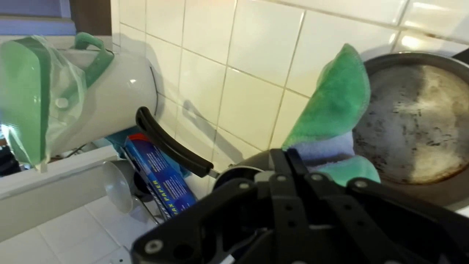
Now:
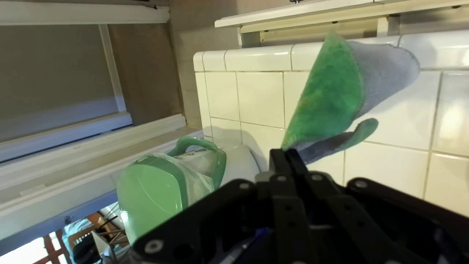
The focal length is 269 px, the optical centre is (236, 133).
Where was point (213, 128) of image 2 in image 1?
[121, 36]
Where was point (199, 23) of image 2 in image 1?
out of view
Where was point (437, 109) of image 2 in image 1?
[296, 47]
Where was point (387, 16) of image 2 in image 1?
out of view
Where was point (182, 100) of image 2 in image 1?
hidden
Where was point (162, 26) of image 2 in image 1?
out of view
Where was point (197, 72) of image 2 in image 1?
out of view
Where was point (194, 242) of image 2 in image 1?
on the gripper
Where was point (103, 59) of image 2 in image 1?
out of view
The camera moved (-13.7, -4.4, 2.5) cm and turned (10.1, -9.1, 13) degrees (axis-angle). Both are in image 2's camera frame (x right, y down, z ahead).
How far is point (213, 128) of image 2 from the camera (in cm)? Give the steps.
Same point in image 1: (121, 36)
Lens distortion: small
With the camera's turn undone = (121, 36) rotated by (-10.1, 9.1, -13) degrees = (160, 111)
Disparity in x = 160 − 213 = -53 px
Pixels from centre = 160 − 236 = -76 px
Depth = (focal length × move right − pixels from centre × move ahead) / disparity = (269 × (-13.7) − (-76) × 2.5) / (-53) = (-3685.3 − (-190)) / (-53) = -3495.3 / (-53) = 65.9 cm
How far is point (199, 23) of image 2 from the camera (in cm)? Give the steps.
Same point in image 1: out of view, so can't triangulate
Depth by eye ≈ 190.6 cm
